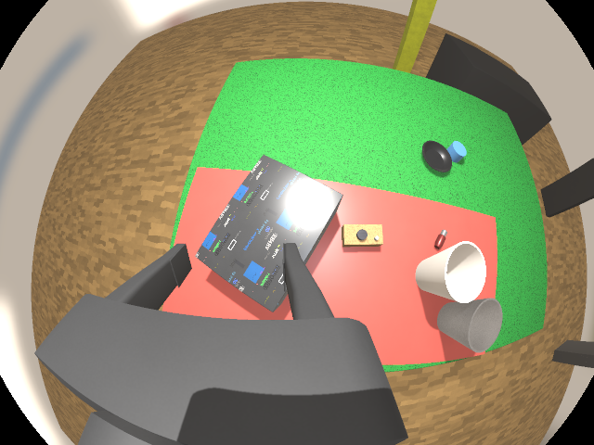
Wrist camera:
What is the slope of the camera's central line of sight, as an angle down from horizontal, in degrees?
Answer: 75 deg
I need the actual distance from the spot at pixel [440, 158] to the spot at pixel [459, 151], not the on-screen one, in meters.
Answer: 0.05 m
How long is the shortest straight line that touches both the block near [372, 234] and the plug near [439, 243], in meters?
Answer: 0.11 m
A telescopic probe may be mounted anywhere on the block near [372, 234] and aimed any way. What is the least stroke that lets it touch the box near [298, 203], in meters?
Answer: 0.02 m
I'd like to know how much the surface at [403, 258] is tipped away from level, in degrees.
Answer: 0 deg
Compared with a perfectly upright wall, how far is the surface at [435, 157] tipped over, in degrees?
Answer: 89 deg
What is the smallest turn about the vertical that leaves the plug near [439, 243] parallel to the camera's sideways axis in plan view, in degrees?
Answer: 51 deg
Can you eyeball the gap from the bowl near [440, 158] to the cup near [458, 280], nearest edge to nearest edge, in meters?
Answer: 0.17 m
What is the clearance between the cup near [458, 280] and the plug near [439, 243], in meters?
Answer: 0.02 m
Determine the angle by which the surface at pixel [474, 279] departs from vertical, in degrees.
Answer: 7 deg
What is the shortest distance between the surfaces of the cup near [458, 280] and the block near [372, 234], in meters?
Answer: 0.08 m
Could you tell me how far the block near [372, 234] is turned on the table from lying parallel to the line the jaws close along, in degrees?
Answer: 3 deg
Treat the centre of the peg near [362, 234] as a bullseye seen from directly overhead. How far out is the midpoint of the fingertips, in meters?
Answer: 0.14 m
